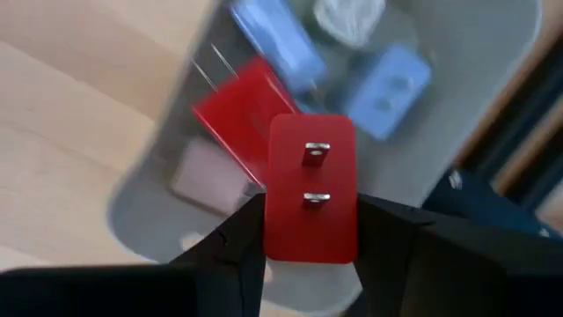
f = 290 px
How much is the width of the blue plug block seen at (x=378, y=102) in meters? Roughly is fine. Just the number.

0.03

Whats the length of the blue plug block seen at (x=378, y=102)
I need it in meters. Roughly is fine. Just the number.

0.05

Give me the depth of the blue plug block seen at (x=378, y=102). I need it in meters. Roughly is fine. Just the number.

0.15

